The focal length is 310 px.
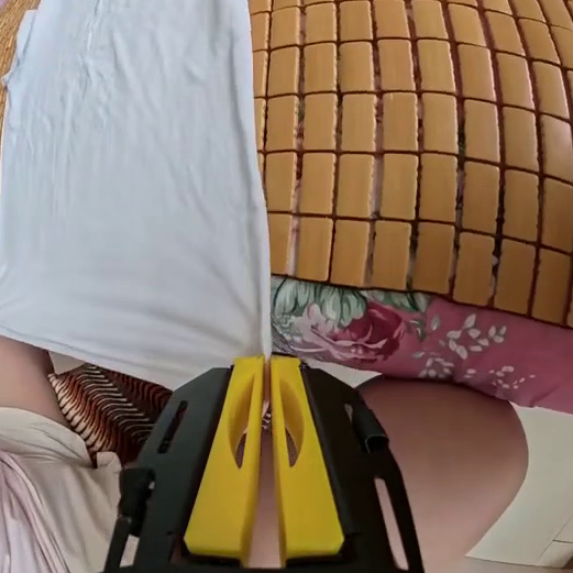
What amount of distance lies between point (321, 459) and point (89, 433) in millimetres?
361

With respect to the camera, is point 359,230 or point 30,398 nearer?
point 359,230

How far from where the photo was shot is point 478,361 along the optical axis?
146mm

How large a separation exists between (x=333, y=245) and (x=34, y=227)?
324 mm

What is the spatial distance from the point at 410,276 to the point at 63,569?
0.355m

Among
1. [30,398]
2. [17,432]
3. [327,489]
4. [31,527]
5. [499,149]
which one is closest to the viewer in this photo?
[327,489]

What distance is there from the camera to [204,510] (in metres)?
0.054

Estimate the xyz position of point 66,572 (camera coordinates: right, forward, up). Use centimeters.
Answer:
(-19.3, 14.4, -23.8)

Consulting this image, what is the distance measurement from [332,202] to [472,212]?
0.231 ft

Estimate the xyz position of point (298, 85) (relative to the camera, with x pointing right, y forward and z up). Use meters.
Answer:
(0.009, 0.164, 0.117)

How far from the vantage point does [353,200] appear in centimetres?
15.9

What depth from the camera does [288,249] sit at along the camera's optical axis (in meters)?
0.174

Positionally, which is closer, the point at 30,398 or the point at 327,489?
the point at 327,489

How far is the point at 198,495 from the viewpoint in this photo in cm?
5.7

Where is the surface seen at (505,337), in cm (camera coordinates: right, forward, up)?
(11.2, 13.6, -2.0)

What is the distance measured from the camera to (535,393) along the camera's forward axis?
0.140 metres

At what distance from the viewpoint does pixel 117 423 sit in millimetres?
315

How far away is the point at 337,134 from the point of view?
161 millimetres

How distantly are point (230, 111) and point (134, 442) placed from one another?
34.2 centimetres

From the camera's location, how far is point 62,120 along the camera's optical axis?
0.246 meters

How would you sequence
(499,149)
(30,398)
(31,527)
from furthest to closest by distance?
(30,398) > (31,527) > (499,149)

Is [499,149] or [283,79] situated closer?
[499,149]

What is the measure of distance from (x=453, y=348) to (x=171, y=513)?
0.152 metres
